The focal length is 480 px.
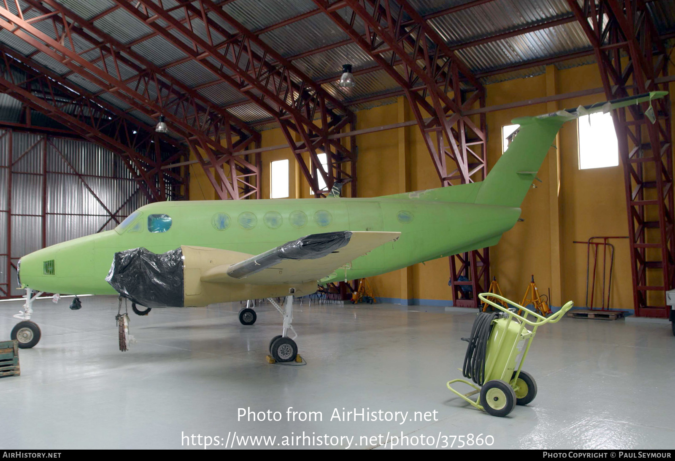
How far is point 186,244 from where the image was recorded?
1033 centimetres

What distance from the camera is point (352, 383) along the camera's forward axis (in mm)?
6789

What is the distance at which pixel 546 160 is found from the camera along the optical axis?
16.6 metres

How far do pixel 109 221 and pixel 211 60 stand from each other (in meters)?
12.9

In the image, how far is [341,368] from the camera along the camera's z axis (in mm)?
7789

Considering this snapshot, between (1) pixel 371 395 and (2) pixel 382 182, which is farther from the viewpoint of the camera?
(2) pixel 382 182

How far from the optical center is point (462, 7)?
14367mm

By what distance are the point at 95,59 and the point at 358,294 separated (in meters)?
14.9

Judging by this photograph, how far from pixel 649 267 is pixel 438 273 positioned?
23.3ft

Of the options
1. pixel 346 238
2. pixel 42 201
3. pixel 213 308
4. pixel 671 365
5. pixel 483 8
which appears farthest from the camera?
pixel 42 201

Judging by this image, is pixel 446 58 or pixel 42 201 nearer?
pixel 446 58

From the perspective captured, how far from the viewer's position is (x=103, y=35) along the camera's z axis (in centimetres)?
1886

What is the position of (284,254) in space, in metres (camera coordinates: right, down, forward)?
(-0.66, 0.31, 6.02)

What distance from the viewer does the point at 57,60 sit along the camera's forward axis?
60.1 ft

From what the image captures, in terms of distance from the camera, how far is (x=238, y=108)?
2361 cm

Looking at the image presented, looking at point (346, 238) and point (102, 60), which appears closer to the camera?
point (346, 238)

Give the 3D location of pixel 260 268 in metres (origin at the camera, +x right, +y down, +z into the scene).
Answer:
(-1.10, 0.55, 6.89)

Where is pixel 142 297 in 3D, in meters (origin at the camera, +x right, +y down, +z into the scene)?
(-3.10, 1.06, 7.67)

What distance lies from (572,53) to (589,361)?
11.5 m

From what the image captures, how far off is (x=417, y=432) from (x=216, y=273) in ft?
13.6

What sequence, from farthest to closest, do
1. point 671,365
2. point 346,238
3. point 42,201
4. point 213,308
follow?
point 42,201 → point 213,308 → point 671,365 → point 346,238

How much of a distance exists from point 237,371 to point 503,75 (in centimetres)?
1459

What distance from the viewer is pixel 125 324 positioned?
8.53 meters
